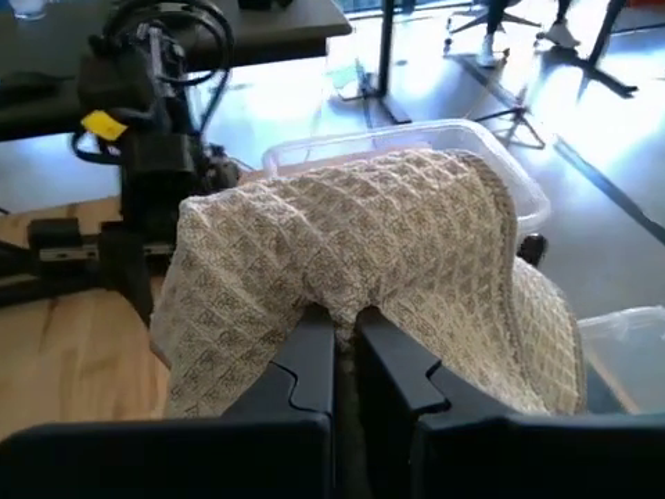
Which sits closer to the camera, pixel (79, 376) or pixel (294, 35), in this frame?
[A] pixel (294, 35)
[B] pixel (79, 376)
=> B
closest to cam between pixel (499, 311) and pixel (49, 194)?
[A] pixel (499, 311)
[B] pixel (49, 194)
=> A
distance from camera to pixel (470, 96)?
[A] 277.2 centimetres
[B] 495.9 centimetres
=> A
